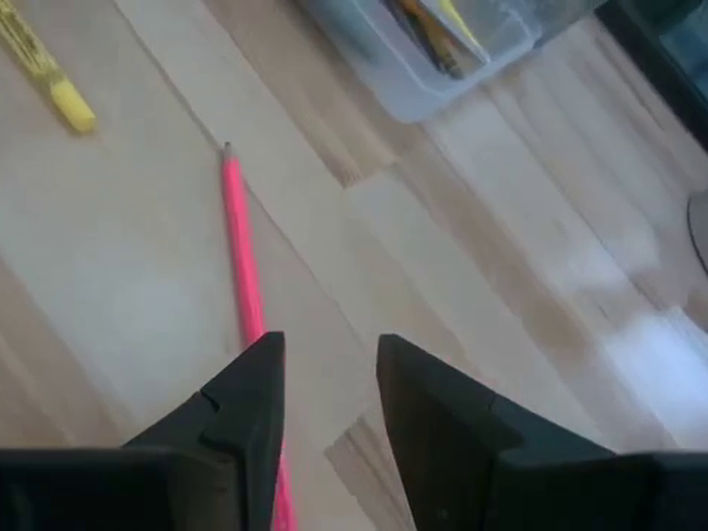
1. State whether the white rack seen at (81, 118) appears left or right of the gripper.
white rack not visible
2. State the lateral offset of the pencil seen at (244, 251) with respect to the gripper tips. In m, please.
left: 0.028 m
